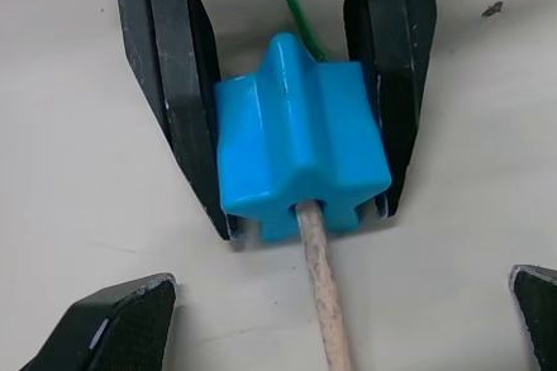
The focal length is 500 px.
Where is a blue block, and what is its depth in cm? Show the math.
Pixel: (299, 133)
Endpoints: (218, 146), (375, 123)
Apparent span = √((375 − 218)² + (146 − 123)²) = 159 px
Physical span ≈ 3.1 cm
Distance = focal length × physical span ÷ apparent span = 500 × 3.1 ÷ 159 = 9.7 cm
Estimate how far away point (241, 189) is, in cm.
9.3
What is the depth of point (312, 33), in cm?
13.1
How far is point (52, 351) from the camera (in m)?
0.066
